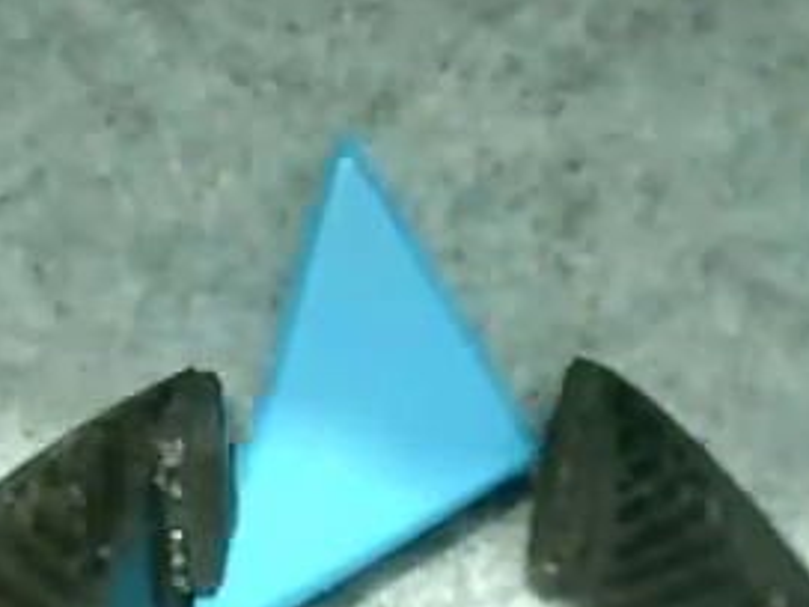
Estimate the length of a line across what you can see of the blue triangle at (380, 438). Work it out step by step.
Physical size ≈ 2.2 cm
Edges: (262, 401), (509, 479)
Size in pixels = √((509 - 262)² + (479 - 401)²) = 259 px
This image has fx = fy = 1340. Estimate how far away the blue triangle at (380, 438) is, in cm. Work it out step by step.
Depth = focal length × physical size / size in pixels = 1340 × 2.2 / 259 = 11.4 cm
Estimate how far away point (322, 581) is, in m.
0.11
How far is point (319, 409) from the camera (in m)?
0.11
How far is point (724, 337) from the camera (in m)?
0.12
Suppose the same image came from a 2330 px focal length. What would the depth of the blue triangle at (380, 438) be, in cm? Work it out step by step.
Depth = focal length × physical size / size in pixels = 2330 × 2.2 / 259 = 19.8 cm
